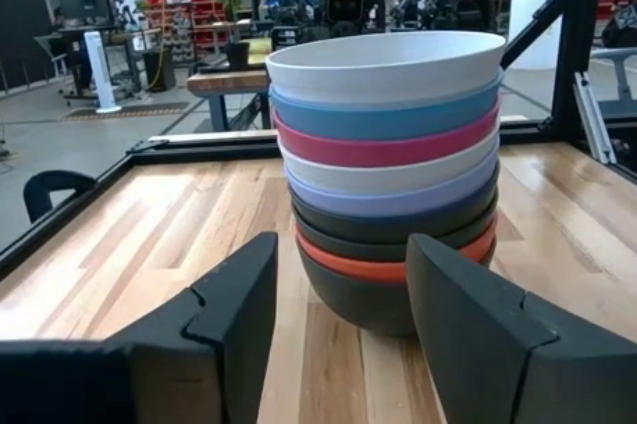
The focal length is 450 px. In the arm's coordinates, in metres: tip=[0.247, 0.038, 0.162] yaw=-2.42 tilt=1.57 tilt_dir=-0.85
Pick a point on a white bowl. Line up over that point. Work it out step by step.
White bowl: pixel (387, 68)
Going straight down, the gripper lands: below the picture
Error right in the picture ≈ 0.032 m
Error up in the picture ≈ 0.139 m
Picture right, in the arm's axes = (cos(yaw), sin(yaw)) = (cos(-2.42), sin(-2.42)) = (-0.751, -0.661)
Picture up, in the arm's axes = (-sin(yaw), cos(yaw)) = (0.661, -0.751)
Move = error right * picture right + error up * picture up = 0.032 * (-0.751, -0.661) + 0.139 * (0.661, -0.751) = (0.068, -0.126) m
New position = tip + move = (0.247, 0.038) + (0.068, -0.126) = (0.315, -0.088) m
Length of the move = sqrt(0.068^2 + (-0.126)^2) = 0.143 m
Lined up before the move (within 0.02 m)? 0.143 >= 0.02, so no
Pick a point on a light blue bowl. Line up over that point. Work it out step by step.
Light blue bowl: pixel (331, 123)
Going straight down, the gripper lands: below the picture
Error right in the picture ≈ 0.001 m
Error up in the picture ≈ 0.150 m
Picture right, in the arm's axes = (cos(yaw), sin(yaw)) = (cos(-2.42), sin(-2.42)) = (-0.751, -0.661)
Picture up, in the arm's axes = (-sin(yaw), cos(yaw)) = (0.661, -0.751)
Move = error right * picture right + error up * picture up = 0.001 * (-0.751, -0.661) + 0.150 * (0.661, -0.751) = (0.098, -0.113) m
New position = tip + move = (0.247, 0.038) + (0.098, -0.113) = (0.345, -0.075) m
Length of the move = sqrt(0.098^2 + (-0.113)^2) = 0.150 m
Lined up before the move (within 0.02 m)? 0.150 >= 0.02, so no
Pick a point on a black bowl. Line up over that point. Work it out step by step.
Black bowl: pixel (366, 230)
Going straight down, the gripper lands: below the picture
Error right in the picture ≈ 0.018 m
Error up in the picture ≈ 0.149 m
Picture right, in the arm's axes = (cos(yaw), sin(yaw)) = (cos(-2.42), sin(-2.42)) = (-0.751, -0.661)
Picture up, in the arm's axes = (-sin(yaw), cos(yaw)) = (0.661, -0.751)
Move = error right * picture right + error up * picture up = 0.018 * (-0.751, -0.661) + 0.149 * (0.661, -0.751) = (0.085, -0.124) m
New position = tip + move = (0.247, 0.038) + (0.085, -0.124) = (0.332, -0.086) m
Length of the move = sqrt(0.085^2 + (-0.124)^2) = 0.150 m
Lined up before the move (within 0.02 m)? 0.150 >= 0.02, so no
